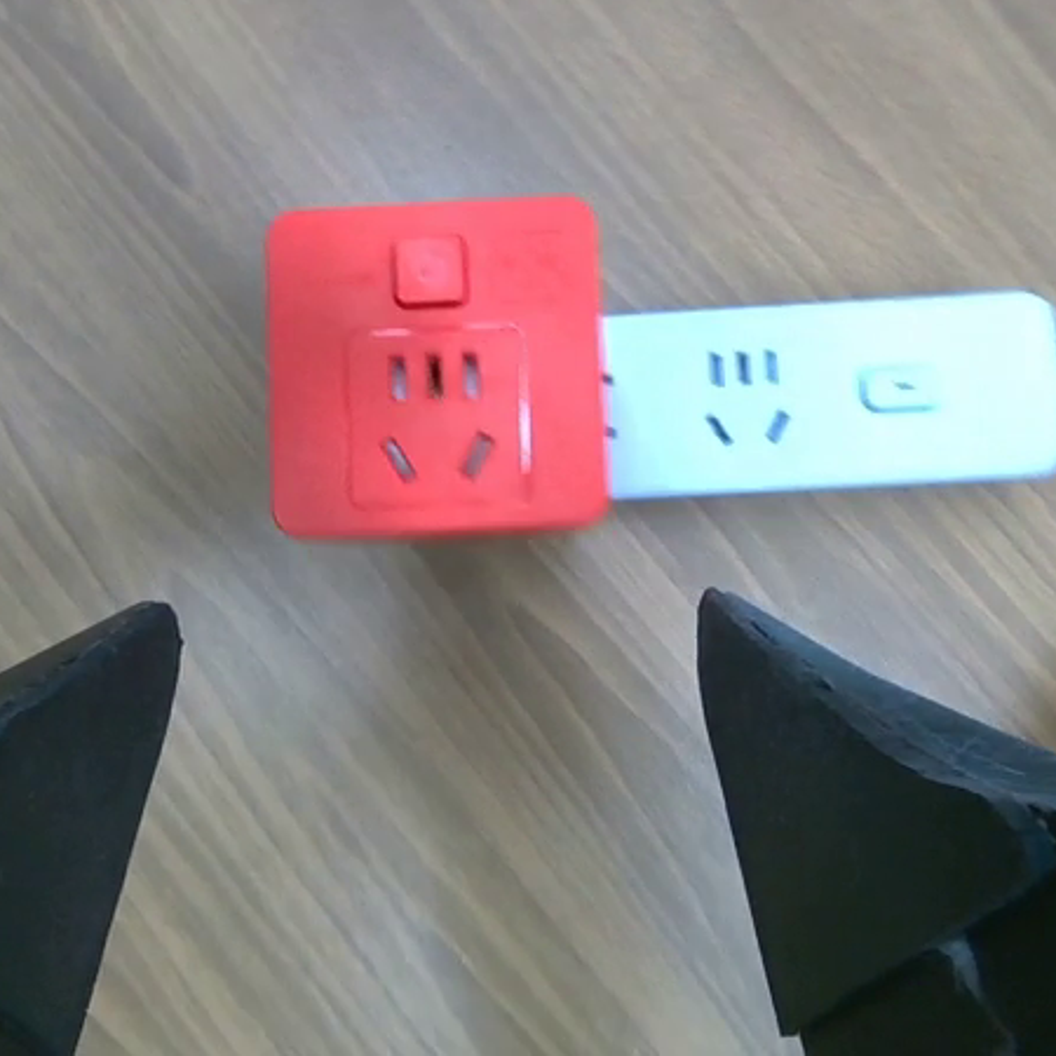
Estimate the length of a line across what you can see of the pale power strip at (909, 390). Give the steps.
True span ≈ 4.4 cm
Edges: (904, 296), (914, 484)
Span in the image = √((914 - 904)² + (484 - 296)²) = 188 px
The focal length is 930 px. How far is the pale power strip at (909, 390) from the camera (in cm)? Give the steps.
Depth = focal length · true span / span in the image = 930 · 4.4 / 188 = 21.8 cm
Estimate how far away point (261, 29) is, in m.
0.26
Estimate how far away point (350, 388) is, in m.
0.16
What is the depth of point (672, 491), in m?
0.22
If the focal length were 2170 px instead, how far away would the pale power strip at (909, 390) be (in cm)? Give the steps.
Depth = focal length · true span / span in the image = 2170 · 4.4 / 188 = 50.8 cm
